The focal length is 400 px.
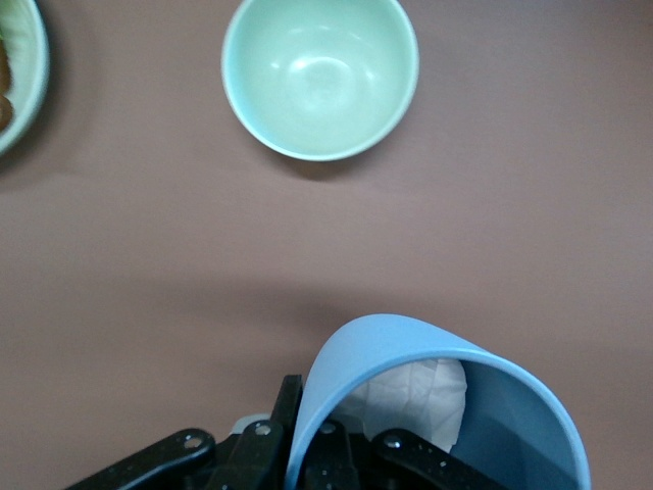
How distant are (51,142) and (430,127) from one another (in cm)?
31.6

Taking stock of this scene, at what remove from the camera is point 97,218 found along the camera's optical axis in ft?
1.086

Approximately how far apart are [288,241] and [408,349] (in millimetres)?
232

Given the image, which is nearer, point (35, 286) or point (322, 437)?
point (322, 437)

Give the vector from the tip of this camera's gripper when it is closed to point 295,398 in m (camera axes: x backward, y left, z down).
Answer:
(0.024, 0.002, -0.009)

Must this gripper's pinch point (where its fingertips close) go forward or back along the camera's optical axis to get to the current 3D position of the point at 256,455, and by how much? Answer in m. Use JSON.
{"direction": "back", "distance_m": 0.063}

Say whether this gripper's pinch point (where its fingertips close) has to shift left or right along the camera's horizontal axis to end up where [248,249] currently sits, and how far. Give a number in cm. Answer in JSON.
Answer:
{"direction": "left", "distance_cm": 5.8}

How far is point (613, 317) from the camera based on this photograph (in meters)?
0.334

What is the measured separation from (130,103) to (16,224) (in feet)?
0.460

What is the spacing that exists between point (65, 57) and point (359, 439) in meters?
0.375

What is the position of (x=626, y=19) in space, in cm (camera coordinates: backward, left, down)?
(-32.3, -24.3, -18.8)

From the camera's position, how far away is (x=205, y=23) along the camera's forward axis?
32.4 centimetres

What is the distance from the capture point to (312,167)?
0.329m

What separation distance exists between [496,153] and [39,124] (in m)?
0.382

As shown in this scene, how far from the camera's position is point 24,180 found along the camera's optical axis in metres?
0.329

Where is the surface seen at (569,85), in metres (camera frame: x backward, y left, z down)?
(-0.325, -0.199, -0.136)

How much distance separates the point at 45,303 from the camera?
1.097 feet

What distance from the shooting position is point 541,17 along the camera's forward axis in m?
0.323

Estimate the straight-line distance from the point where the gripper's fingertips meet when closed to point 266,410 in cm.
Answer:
19.5

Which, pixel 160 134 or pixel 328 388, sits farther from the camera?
pixel 160 134

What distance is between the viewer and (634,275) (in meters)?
0.332

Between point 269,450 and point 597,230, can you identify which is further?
point 597,230

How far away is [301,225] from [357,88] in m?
0.117

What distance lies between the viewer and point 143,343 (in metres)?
0.336

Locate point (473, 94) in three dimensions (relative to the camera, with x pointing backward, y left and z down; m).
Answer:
(-0.326, -0.119, -0.128)
